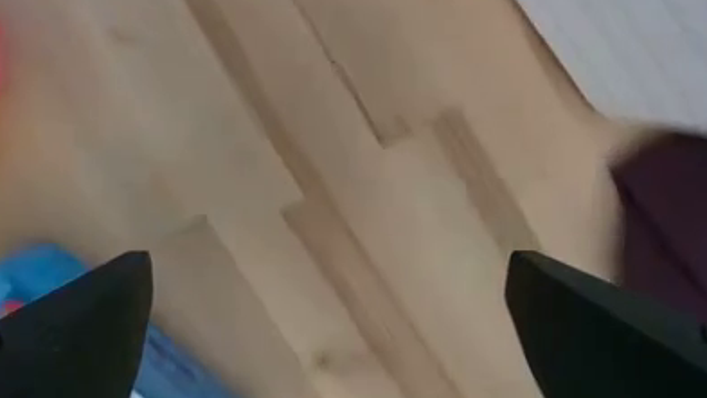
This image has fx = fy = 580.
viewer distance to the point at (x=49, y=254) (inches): 9
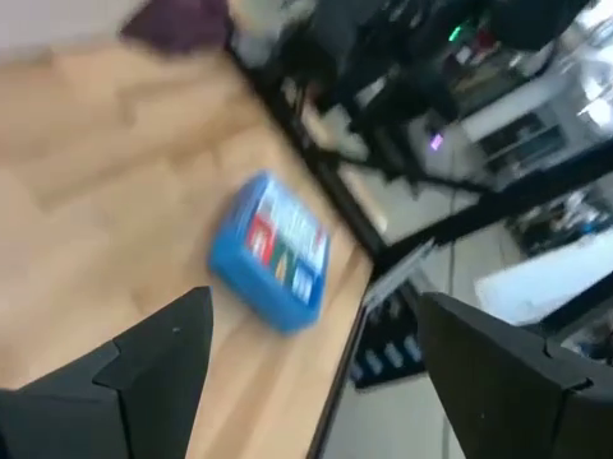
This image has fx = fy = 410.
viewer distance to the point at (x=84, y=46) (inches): 17
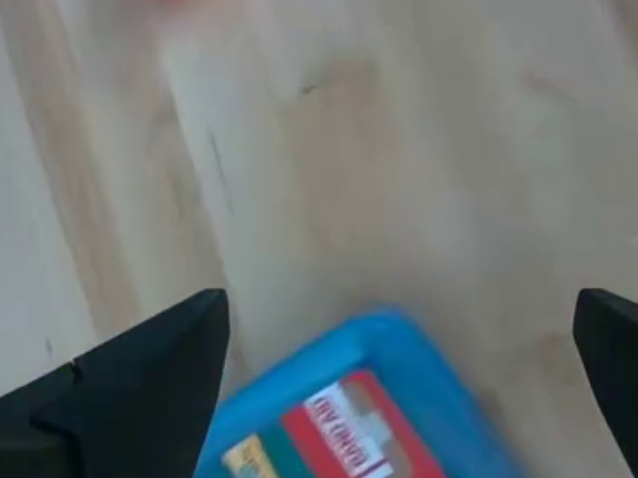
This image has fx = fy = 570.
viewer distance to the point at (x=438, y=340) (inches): 9
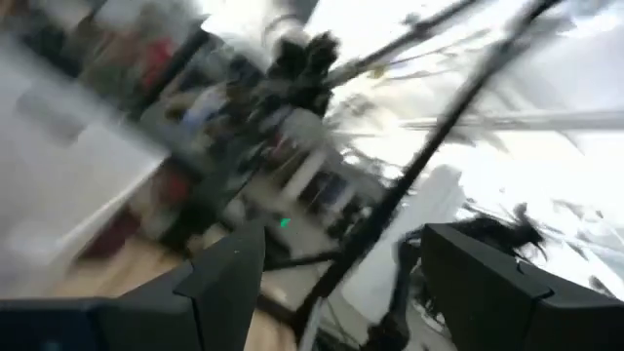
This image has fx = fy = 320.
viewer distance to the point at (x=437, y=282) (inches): 4
